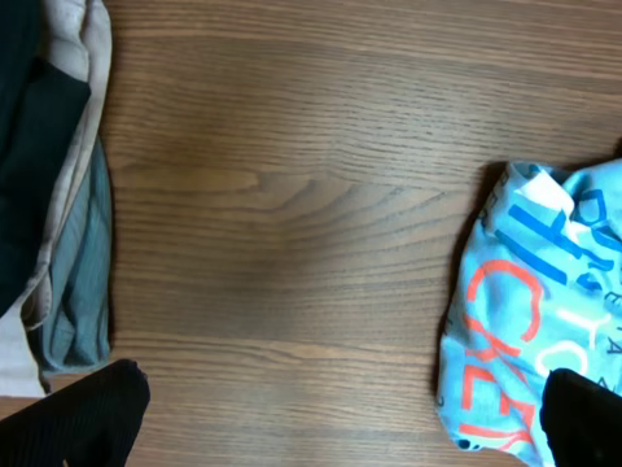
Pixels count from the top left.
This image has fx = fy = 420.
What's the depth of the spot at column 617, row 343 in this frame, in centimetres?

28.2 centimetres or so.

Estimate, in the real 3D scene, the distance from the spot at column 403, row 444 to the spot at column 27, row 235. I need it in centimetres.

Looks like 29.7 centimetres.

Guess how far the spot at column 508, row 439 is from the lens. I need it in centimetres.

28.3 centimetres or so.

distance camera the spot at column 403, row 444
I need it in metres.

Around 0.333 metres.

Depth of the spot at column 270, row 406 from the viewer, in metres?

Depth: 0.327 metres.

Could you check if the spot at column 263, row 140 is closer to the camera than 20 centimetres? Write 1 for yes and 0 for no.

0

